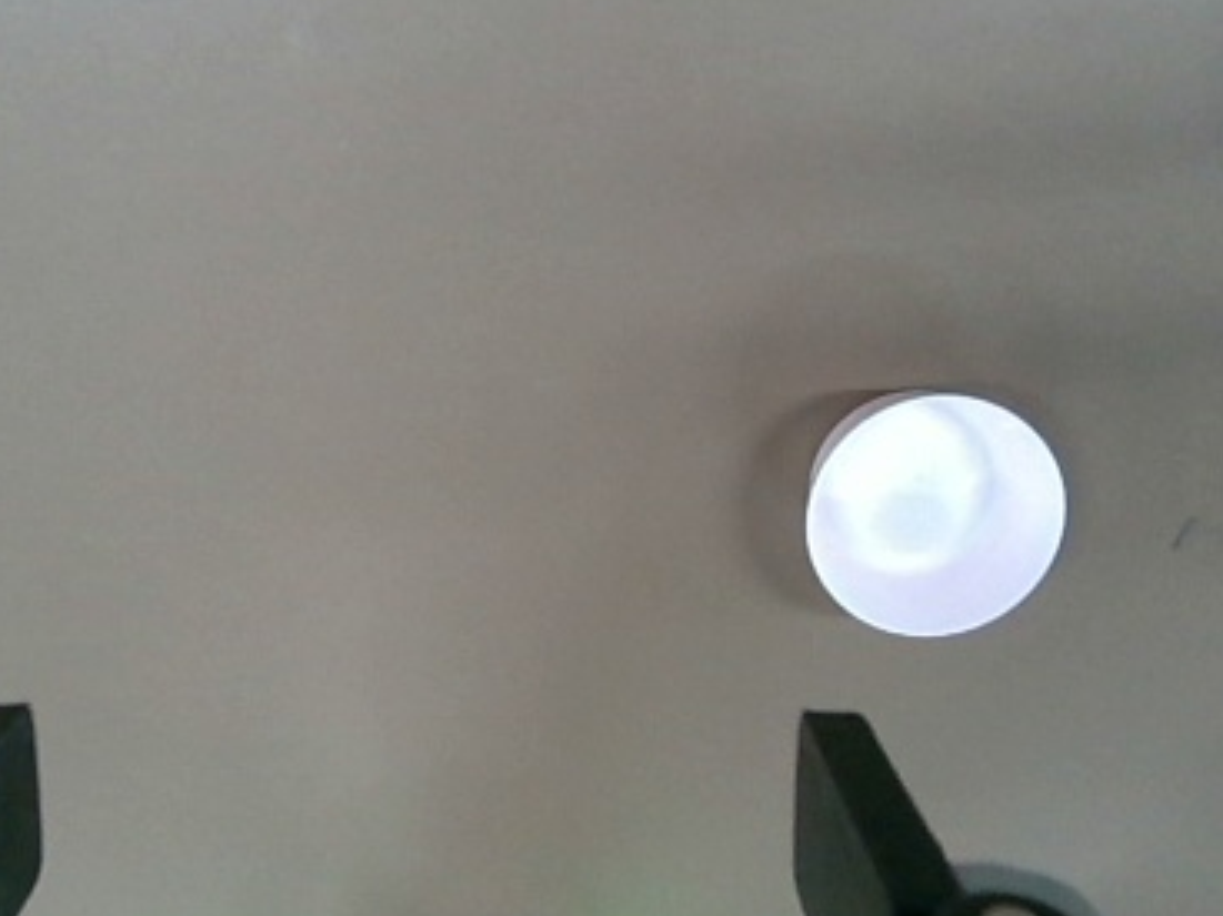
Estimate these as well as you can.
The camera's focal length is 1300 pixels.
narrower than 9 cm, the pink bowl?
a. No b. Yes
a. No
